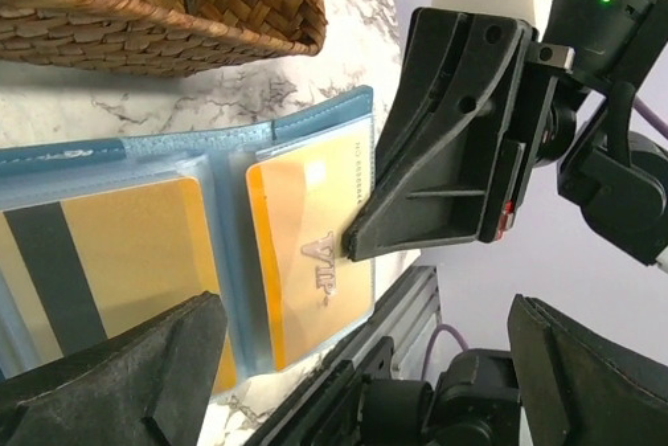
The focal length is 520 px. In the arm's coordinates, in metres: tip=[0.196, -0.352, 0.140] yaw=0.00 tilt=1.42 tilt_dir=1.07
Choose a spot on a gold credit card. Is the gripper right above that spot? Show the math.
Gold credit card: pixel (94, 264)
Spot straight below the gripper: (37, 314)
Gap right in the picture: about -0.033 m, ignoring height (the point only appears right of the landing spot because of the viewpoint)
Gap up in the picture: about 0.011 m
Picture right, in the arm's axes = (cos(yaw), sin(yaw)) = (cos(0.00), sin(0.00)) = (1.000, 0.000)
Picture up, in the arm's axes = (-sin(yaw), cos(yaw)) = (0.000, 1.000)
Move = gap right * picture right + gap up * picture up = -0.033 * (1.000, 0.000) + 0.011 * (0.000, 1.000) = (-0.033, 0.011) m
Target = tip + move = (0.196, -0.352) + (-0.033, 0.011) = (0.163, -0.341) m
Length of the move = sqrt((-0.033)^2 + 0.011^2) = 0.035 m
Lined up (within 0.02 m)? 0.035 >= 0.02, so no
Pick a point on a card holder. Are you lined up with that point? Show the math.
Card holder: pixel (176, 178)
Spot straight below the gripper: (37, 314)
Gap right in the picture: about -0.024 m, ignoring height (the point only appears right of the landing spot because of the viewpoint)
Gap up in the picture: about 0.036 m
Picture right, in the arm's axes = (cos(yaw), sin(yaw)) = (cos(0.00), sin(0.00)) = (1.000, 0.000)
Picture up, in the arm's axes = (-sin(yaw), cos(yaw)) = (0.000, 1.000)
Move = gap right * picture right + gap up * picture up = -0.024 * (1.000, 0.000) + 0.036 * (0.000, 1.000) = (-0.024, 0.036) m
Target = tip + move = (0.196, -0.352) + (-0.024, 0.036) = (0.172, -0.316) m
Length of the move = sqrt((-0.024)^2 + 0.036^2) = 0.043 m
Lined up (within 0.02 m)? 0.043 >= 0.02, so no
